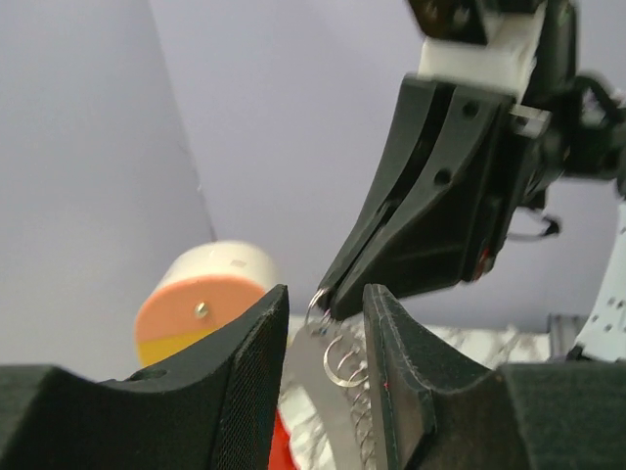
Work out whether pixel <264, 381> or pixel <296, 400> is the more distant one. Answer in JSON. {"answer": "pixel <296, 400>"}
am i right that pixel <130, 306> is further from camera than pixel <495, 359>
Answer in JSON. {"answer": true}
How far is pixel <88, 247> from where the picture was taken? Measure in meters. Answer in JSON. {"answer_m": 0.77}
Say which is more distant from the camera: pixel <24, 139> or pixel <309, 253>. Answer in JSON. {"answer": "pixel <309, 253>"}
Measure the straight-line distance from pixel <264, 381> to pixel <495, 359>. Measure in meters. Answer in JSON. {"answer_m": 0.71}
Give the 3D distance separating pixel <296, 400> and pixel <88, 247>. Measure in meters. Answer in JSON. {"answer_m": 0.45}
